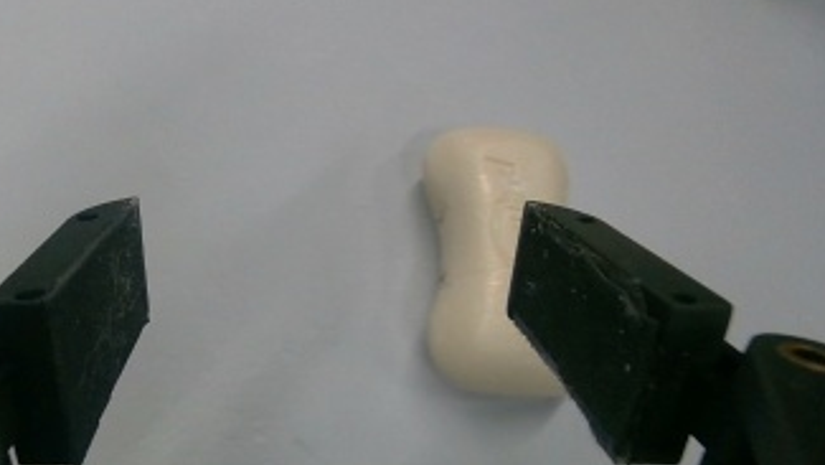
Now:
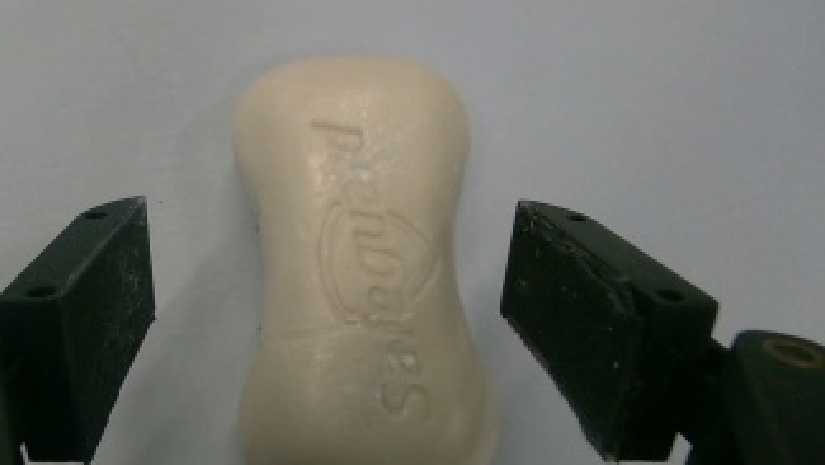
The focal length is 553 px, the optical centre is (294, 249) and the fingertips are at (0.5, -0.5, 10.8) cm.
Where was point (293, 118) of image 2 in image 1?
[471, 153]
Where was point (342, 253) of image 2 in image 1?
[504, 228]
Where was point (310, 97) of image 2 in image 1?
[482, 143]
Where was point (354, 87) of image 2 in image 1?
[507, 140]
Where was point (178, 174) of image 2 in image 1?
[375, 192]
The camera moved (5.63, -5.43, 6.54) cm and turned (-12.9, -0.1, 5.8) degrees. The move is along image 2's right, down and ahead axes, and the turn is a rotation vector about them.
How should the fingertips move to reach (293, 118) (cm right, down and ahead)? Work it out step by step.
Match in image 1: (471, 153)
Lens distortion: small
With the camera's turn undone = (471, 153) rotated by (12.9, 0.1, -5.8) degrees = (467, -2)
Shift in x = 467 − 293 = 174 px
Pixels from centre = 467 − 294 = 173 px
Depth = (focal length × move right − pixels from centre × move ahead) ÷ shift = (553 × 5.63 − 173 × 6.54) ÷ 174 = (3113.39 − 1131.42) ÷ 174 = 1981.97 ÷ 174 = 11.4 cm
Right of the camera = (x − centre x) × depth ÷ focal length = (293 − 294) × 11.4 ÷ 553 = 0.0 cm
Down from the camera = (y − centre y) × depth ÷ focal length = (118 − 249) × 11.4 ÷ 553 = -2.7 cm
Offset = (right, down, depth) − fingertips = (0.0, -2.7, 11.4) − (0.5, -0.5, 10.8) = (-0.5, -2.2, 0.6) cm
Between the fingers? no
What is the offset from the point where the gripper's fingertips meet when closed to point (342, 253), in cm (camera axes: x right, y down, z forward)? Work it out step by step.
Match in image 1: (504, 228)
Lens distortion: small
With the camera's turn undone = (504, 228) rotated by (12.9, 0.1, -5.8) degrees = (504, 78)
Shift in y = 78 − 253 = -175 px
Pixels from centre = 78 − 249 = -171 px
Depth = (focal length × move down − pixels from centre × move ahead) ÷ shift = (553 × (-5.43) − (-171) × 6.54) ÷ (-175) = (-3002.79 − (-1118.34)) ÷ (-175) = -1884.45 ÷ (-175) = 10.8 cm
Right of the camera = (x − centre x) × depth ÷ focal length = (342 − 294) × 10.8 ÷ 553 = 0.9 cm
Down from the camera = (y − centre y) × depth ÷ focal length = (253 − 249) × 10.8 ÷ 553 = 0.1 cm
Offset = (right, down, depth) − fingertips = (0.9, 0.1, 10.8) − (0.5, -0.5, 10.8) = (0.4, 0.6, 0.0) cm
Between the fingers? yes
